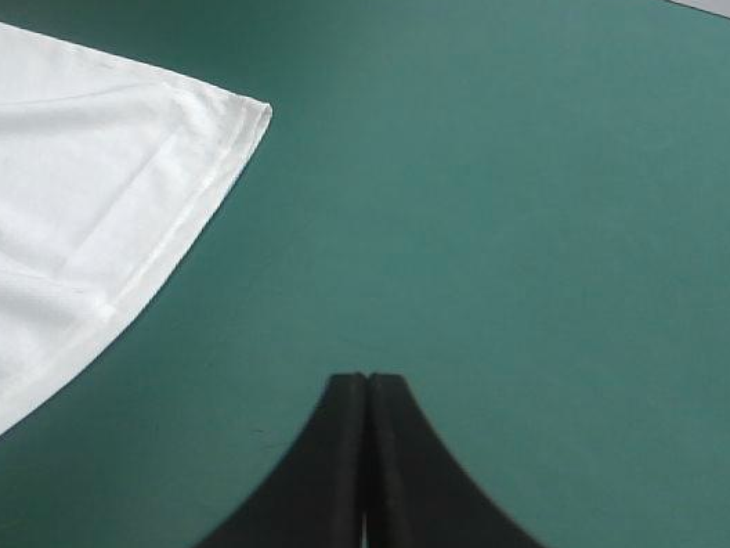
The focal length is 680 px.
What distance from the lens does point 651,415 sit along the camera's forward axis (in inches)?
16.10

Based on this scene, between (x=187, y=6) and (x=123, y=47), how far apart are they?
0.195 feet

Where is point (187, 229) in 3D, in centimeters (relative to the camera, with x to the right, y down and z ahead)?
(-11.0, -2.8, 42.1)

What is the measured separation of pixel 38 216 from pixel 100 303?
70mm

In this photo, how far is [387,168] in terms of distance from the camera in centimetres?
46.0

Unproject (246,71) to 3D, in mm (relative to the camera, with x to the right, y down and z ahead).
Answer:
(-84, -144, 479)

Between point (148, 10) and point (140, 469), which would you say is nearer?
point (140, 469)

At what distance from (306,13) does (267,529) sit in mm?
491

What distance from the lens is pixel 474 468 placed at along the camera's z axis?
0.39 m

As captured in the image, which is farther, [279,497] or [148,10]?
[148,10]

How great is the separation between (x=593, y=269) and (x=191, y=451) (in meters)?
0.27

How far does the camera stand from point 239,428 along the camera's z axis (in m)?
0.38

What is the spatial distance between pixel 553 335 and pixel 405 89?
0.669 ft

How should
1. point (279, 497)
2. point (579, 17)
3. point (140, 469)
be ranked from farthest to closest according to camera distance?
point (579, 17), point (140, 469), point (279, 497)

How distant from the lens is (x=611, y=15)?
1.809 ft

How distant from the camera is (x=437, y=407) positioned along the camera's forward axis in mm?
396

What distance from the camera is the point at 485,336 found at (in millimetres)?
418

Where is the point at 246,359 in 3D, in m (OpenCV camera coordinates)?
(-0.068, 0.049, 0.392)

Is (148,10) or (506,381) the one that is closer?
(506,381)

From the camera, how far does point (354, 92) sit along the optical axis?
48.4 cm

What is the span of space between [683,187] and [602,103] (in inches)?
3.37

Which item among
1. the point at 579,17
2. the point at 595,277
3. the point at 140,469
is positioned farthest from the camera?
the point at 579,17

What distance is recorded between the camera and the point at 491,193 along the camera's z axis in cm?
46.3
